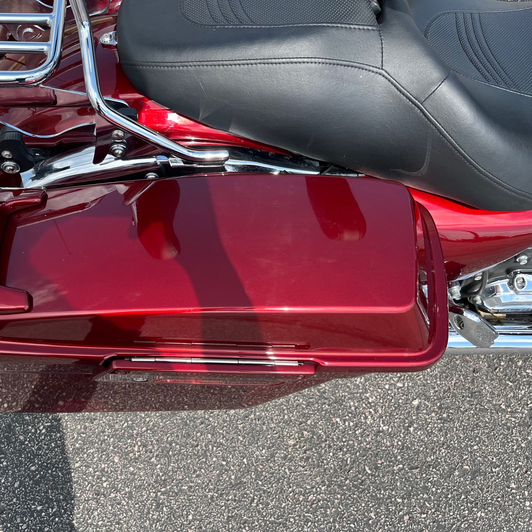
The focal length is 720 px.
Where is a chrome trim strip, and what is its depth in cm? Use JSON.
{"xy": [217, 361], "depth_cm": 92.5}
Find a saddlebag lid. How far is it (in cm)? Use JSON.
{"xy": [197, 273], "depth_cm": 87.1}
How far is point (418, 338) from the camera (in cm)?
90.2
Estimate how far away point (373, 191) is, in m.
0.911
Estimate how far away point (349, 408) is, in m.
1.332
